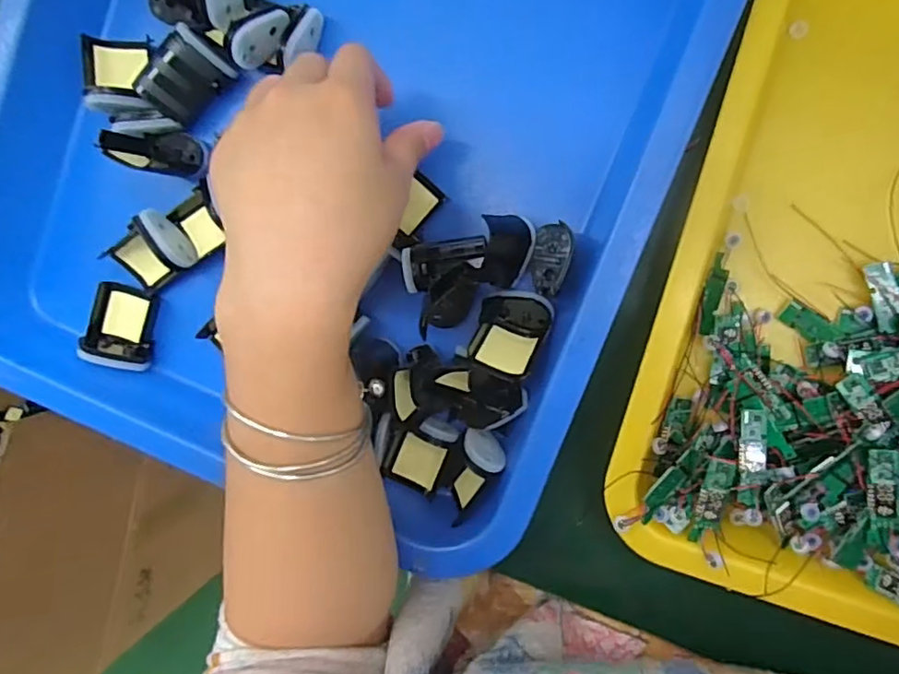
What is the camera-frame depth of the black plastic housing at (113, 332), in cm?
33.0
